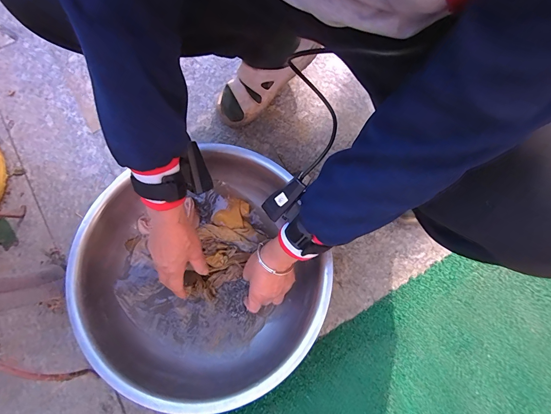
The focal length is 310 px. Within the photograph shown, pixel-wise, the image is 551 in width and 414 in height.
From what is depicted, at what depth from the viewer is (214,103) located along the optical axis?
0.64 m

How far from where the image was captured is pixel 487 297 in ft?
1.71

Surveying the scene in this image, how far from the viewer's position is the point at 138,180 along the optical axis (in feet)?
1.19

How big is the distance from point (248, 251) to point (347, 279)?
183mm

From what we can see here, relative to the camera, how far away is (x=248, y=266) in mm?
473

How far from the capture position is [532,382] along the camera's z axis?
486 millimetres

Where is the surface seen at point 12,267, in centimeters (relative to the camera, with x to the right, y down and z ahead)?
(-47.8, 11.0, 55.0)

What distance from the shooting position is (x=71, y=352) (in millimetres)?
519

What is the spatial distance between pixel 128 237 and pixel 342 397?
1.414ft

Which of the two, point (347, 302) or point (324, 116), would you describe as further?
point (324, 116)

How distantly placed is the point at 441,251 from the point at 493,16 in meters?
0.47

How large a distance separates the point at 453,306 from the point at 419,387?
5.40 inches

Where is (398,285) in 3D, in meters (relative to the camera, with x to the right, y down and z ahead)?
(0.215, 0.138, 0.558)

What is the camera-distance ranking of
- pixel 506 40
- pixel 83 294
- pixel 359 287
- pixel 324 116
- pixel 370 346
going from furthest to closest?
pixel 324 116, pixel 359 287, pixel 370 346, pixel 83 294, pixel 506 40

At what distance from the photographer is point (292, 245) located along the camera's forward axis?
1.291 ft

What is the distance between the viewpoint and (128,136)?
0.988 ft

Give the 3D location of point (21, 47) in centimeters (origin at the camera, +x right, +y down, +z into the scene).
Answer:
(-55.4, -34.6, 66.6)

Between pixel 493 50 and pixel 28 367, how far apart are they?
730mm

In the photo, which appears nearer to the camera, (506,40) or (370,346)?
(506,40)

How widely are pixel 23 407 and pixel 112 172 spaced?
421mm

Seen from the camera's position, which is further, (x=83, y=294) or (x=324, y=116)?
(x=324, y=116)

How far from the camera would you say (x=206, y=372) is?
0.47 meters

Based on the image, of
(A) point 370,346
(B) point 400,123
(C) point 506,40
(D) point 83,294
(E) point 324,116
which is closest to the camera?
(C) point 506,40
